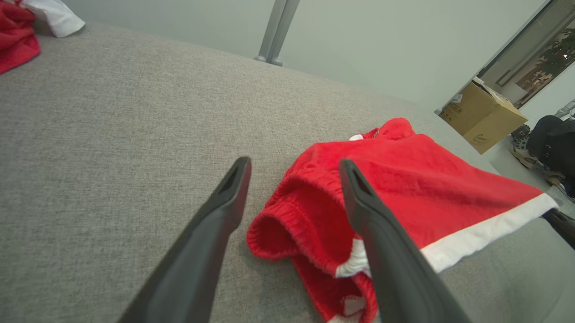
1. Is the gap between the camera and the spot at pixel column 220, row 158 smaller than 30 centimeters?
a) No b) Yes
b
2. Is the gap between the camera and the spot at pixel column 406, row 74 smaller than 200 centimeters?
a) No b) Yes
b
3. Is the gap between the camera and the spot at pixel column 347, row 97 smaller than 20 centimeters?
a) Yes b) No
b
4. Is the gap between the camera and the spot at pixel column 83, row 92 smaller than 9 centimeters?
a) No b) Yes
a
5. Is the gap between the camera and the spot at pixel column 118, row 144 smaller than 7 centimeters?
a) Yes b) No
b
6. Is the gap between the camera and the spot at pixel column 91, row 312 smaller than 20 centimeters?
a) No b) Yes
b
